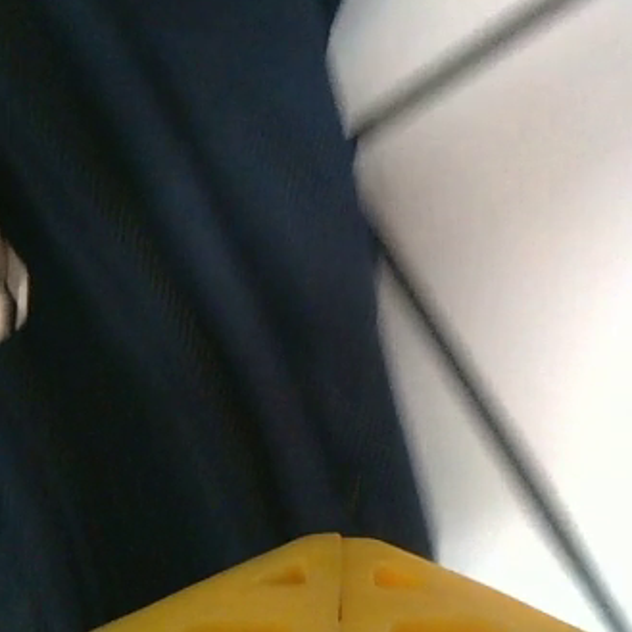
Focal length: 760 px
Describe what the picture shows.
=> A close-up view from above a yellow gripper shows dark navy fabric beside a white surface crossed by grey lines.
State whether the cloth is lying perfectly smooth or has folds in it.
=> The cloth has soft folds running through it.
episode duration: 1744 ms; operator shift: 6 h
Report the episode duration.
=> 1744 ms
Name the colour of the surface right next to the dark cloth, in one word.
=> White
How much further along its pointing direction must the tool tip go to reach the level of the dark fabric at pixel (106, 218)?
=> ~1.2 inches
